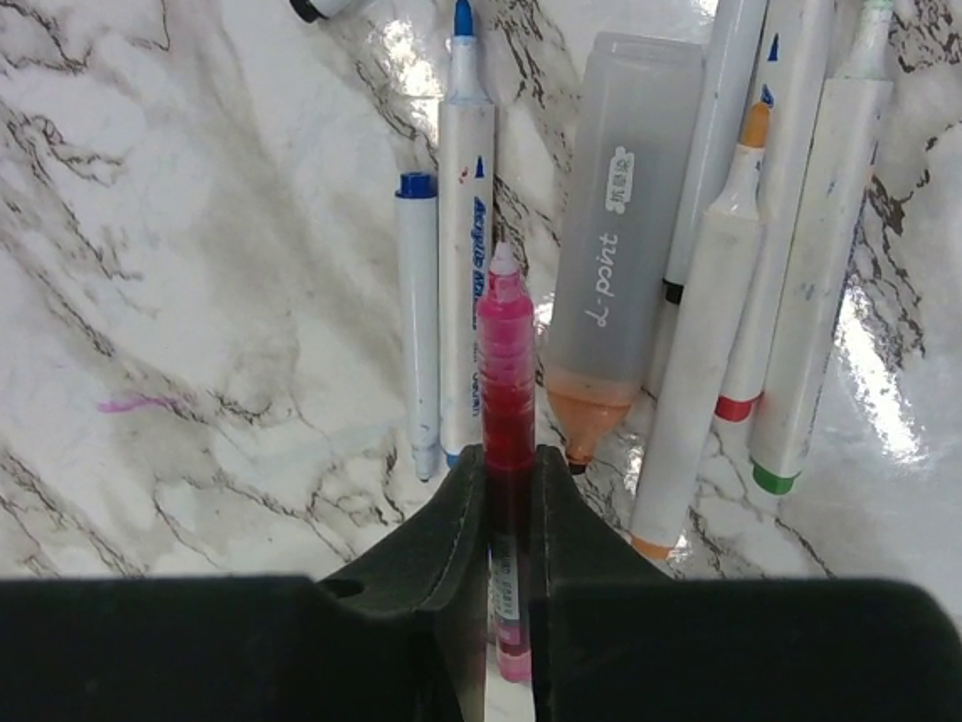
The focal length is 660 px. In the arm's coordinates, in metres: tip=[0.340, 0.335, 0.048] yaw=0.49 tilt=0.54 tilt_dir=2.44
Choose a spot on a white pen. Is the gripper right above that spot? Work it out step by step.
White pen: pixel (465, 152)
Going straight down, the gripper lands at: (544, 406)
Error right in the image ≈ -0.015 m
Error up in the image ≈ 0.065 m
Image right, in the arm's axes = (cos(yaw), sin(yaw)) = (cos(0.49), sin(0.49)) = (0.882, 0.471)
Image up, in the arm's axes = (-sin(yaw), cos(yaw)) = (-0.471, 0.882)
Move = error right × image right + error up × image up = -0.015 × (0.882, 0.471) + 0.065 × (-0.471, 0.882) = (-0.044, 0.050) m
Goal = tip + move = (0.340, 0.335) + (-0.044, 0.050) = (0.296, 0.385) m
Distance to move = √((-0.044)² + 0.050²) = 0.067 m
Lined up (within 0.02 m)? 0.067 ≥ 0.02, so no
